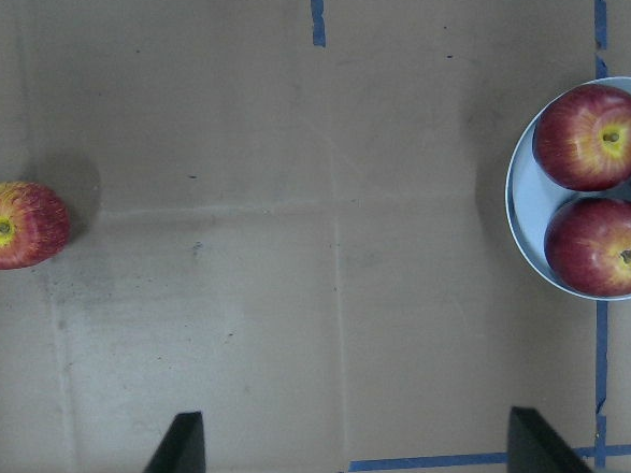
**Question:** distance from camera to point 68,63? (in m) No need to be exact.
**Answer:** 0.41m

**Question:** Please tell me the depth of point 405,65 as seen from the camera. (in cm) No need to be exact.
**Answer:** 42cm

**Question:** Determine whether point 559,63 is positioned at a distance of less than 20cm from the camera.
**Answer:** no

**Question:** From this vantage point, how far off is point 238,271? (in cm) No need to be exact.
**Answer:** 43cm

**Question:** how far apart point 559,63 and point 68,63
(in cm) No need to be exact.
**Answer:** 41cm

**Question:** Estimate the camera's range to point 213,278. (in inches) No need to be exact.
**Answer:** 17in

